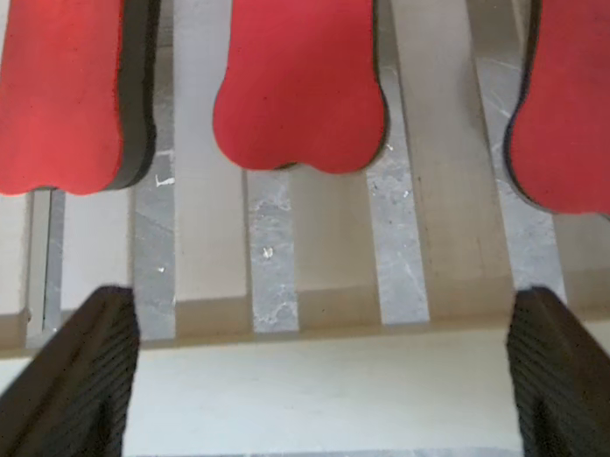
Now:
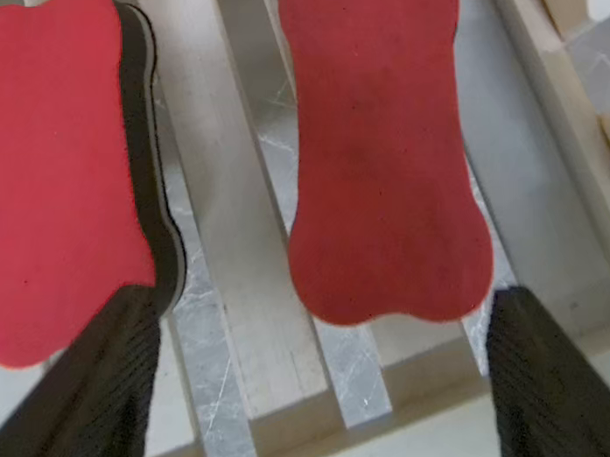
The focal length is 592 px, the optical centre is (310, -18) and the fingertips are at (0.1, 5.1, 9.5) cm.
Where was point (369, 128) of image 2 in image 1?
out of view
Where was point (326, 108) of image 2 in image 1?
[570, 14]
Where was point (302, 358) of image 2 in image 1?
[487, 242]
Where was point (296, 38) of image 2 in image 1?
out of view
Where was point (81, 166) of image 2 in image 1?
[328, 14]
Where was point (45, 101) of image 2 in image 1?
out of view
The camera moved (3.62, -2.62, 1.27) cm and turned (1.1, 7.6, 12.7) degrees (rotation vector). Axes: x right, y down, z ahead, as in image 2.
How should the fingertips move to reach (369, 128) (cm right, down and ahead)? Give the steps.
Match in image 1: out of view, so can't triangulate
Estimated depth ≈ 11.9 cm
Right of the camera ≈ 1.2 cm
Down from the camera ≈ 2.7 cm
From the fingertips = (right, down, depth) − fingertips = (1.2, 2.7, 11.9) − (0.1, 5.1, 9.5) = (1.1, -2.4, 2.4) cm
Between the fingers? no
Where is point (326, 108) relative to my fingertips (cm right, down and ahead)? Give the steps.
Match in image 1: (570, 14)
Lens distortion: small
With the camera's turn undone = (570, 14) rotated by (-1.1, -7.6, -12.7) degrees = (483, -23)
Shift in x = 483 − 326 = 157 px
Pixels from centre = 483 − 310 = 173 px
Depth = (focal length × move right − pixels from centre × move ahead) ÷ shift = (592 × 3.62 − 173 × 1.27) ÷ 157 = (2143.04 − 219.71) ÷ 157 = 1923.33 ÷ 157 = 12.3 cm
Right of the camera ≈ 0.3 cm
Down from the camera ≈ 2.4 cm
From the fingertips = (right, down, depth) − fingertips = (0.3, 2.4, 12.3) − (0.1, 5.1, 9.5) = (0.2, -2.7, 2.8) cm
Between the fingers? no
